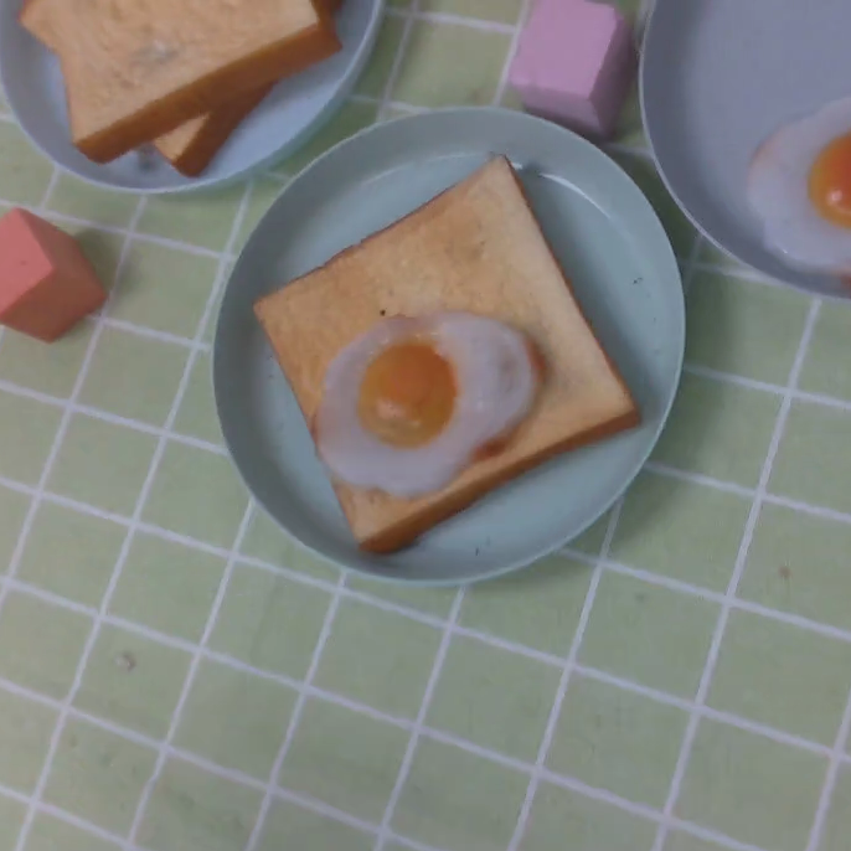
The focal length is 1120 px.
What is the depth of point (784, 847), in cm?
37.6
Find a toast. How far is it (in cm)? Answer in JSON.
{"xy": [463, 258], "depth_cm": 42.5}
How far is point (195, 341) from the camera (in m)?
0.472
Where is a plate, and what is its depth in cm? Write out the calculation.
Location: (408, 156)
Endpoints: (339, 564), (558, 126)
Size in pixels = sqrt((558 - 339)^2 + (564 - 126)^2) = 490 px
Actual size: about 18.3 cm
Distance from the camera = focal length * actual size / size in pixels = 1120 * 18.3 / 490 = 41.8 cm
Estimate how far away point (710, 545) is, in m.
0.401
